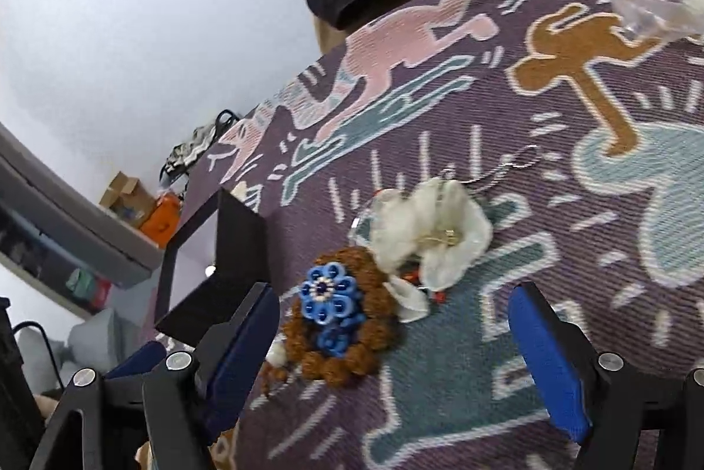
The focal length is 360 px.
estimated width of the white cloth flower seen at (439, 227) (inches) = 2.8
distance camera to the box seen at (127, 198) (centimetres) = 203.8
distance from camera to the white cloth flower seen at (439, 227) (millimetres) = 208
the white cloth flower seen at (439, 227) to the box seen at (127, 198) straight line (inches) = 103.3
